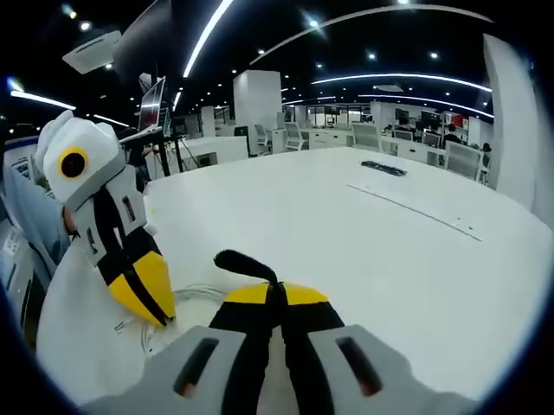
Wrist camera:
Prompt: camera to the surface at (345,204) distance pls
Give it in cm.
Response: Close to 29.4 cm.

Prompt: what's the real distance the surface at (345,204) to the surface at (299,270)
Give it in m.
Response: That's roughly 0.172 m.

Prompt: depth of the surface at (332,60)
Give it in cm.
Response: The depth is 336.8 cm.

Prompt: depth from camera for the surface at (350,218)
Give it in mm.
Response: 251 mm or so.

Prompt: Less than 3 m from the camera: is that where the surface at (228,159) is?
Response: Yes.

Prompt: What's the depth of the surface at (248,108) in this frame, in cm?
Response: Around 415.6 cm.

